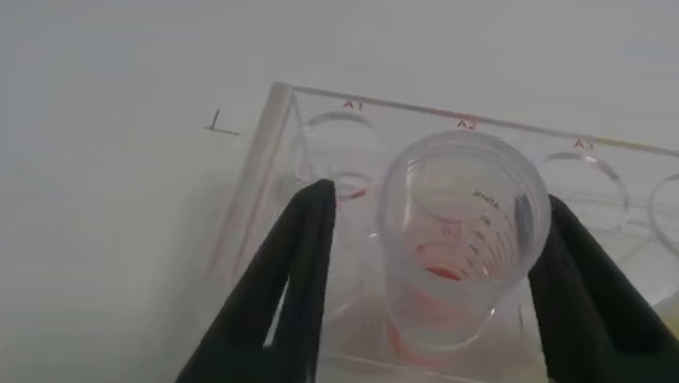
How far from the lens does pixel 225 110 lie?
0.250 m

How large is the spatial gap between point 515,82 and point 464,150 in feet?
0.538

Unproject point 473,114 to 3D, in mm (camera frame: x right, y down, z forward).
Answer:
(68, -39, 239)

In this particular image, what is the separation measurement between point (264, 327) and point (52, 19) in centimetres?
27.6

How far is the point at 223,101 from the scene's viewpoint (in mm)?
253

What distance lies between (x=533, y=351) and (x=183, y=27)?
0.800 feet

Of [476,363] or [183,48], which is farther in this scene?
[183,48]

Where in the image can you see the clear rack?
(267, 172)

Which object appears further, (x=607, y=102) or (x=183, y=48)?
(x=183, y=48)

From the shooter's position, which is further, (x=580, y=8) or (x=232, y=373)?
(x=580, y=8)

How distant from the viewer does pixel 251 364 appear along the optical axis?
0.076m

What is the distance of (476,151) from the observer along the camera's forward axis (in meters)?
0.103

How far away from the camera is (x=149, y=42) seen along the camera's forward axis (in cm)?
27.5

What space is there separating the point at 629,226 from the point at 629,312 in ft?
0.493

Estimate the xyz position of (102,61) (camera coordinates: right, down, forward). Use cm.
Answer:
(-12.4, -6.8, 27.0)

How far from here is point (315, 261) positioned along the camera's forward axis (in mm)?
98

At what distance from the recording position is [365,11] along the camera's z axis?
0.912 feet

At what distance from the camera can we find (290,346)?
79 mm
